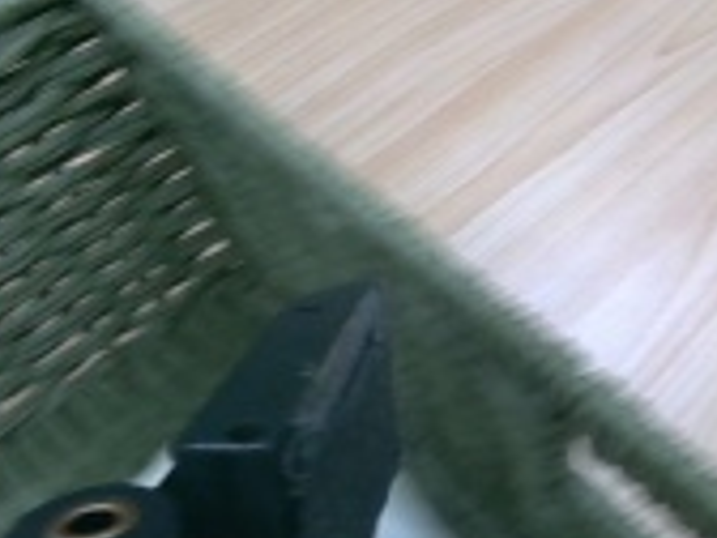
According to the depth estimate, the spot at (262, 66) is 379 millimeters from the camera.
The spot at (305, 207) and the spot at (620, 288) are 135 millimeters apart.
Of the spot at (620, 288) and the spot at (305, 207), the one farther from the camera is the spot at (620, 288).
